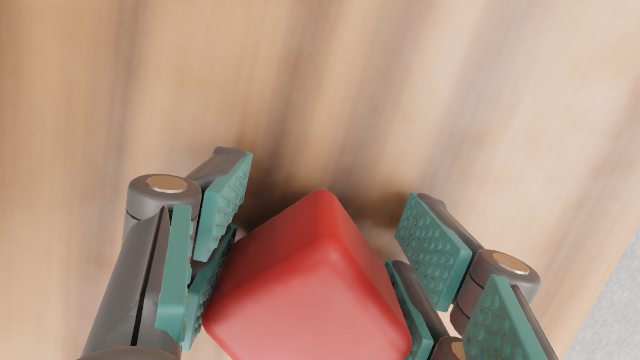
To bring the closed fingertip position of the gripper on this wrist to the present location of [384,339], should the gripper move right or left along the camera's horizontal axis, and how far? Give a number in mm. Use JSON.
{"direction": "right", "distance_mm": 19}

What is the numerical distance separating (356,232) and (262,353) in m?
0.049

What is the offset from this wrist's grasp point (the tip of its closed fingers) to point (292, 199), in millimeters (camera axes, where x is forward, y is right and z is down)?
(19, -10, -17)

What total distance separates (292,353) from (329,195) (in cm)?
5.2

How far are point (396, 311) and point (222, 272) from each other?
2.21 inches

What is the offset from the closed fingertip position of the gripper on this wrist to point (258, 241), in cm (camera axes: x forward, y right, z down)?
(-0.6, -2.0, -0.4)

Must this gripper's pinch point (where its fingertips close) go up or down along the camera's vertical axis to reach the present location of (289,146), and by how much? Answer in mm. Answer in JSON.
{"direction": "up", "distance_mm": 38}

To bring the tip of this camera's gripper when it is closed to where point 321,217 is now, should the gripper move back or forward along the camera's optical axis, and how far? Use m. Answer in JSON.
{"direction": "back", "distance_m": 0.020}

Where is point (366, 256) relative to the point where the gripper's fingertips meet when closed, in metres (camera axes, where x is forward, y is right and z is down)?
(-0.011, 0.016, 0.000)

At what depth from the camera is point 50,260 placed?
151 mm

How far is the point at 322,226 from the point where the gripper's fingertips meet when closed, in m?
0.029

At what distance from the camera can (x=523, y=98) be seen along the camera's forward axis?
0.446 ft

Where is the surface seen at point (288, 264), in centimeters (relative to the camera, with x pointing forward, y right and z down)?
(9.5, -0.8, 2.2)

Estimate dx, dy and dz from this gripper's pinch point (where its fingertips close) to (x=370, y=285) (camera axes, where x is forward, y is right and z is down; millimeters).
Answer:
(-28, 15, 4)

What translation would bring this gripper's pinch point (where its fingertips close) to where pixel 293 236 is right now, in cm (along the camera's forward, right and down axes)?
(-2.1, -0.7, -0.8)

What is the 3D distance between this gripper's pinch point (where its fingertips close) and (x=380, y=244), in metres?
0.038

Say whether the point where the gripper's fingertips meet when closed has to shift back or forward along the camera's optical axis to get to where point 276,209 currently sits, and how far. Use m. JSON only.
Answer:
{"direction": "forward", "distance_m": 0.020}

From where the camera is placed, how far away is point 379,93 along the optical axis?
0.438 feet

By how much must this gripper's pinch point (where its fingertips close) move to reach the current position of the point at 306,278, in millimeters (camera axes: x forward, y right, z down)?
(-33, -3, 1)

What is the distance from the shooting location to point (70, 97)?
0.131 m
